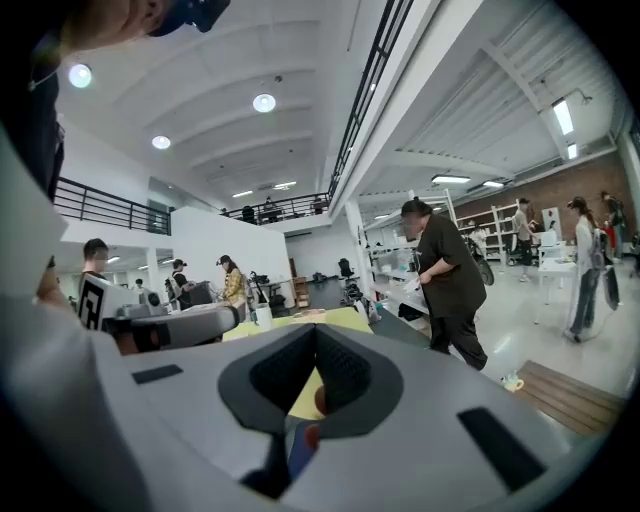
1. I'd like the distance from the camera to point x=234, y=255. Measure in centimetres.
409.5 centimetres
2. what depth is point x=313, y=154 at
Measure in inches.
256.5 inches
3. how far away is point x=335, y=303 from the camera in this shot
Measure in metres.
3.612 metres
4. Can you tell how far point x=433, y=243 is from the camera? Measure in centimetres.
91.6 centimetres
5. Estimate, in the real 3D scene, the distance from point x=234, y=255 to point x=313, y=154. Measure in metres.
5.790 metres
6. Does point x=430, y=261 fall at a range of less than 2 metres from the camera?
yes
